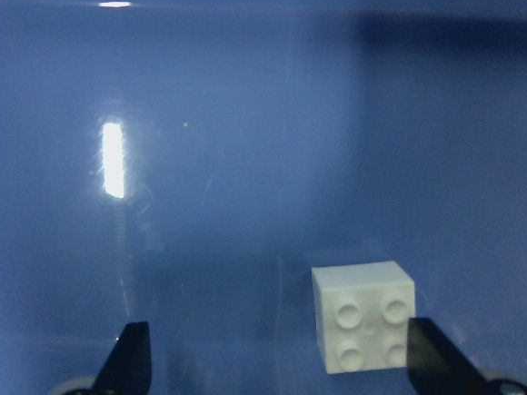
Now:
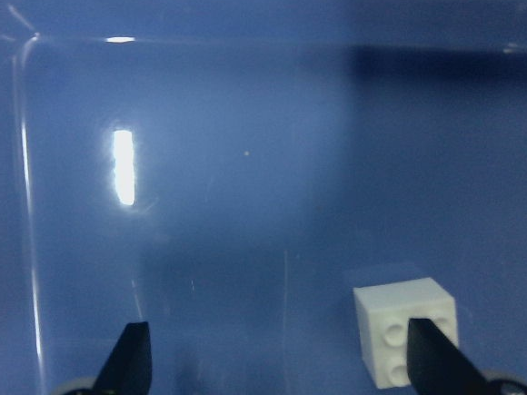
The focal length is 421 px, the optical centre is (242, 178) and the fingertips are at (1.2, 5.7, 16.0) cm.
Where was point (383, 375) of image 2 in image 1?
[334, 359]
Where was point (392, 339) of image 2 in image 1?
[345, 320]
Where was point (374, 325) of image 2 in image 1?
[327, 306]
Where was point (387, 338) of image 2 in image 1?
[340, 319]
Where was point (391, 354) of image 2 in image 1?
[343, 337]
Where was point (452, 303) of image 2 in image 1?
[412, 286]
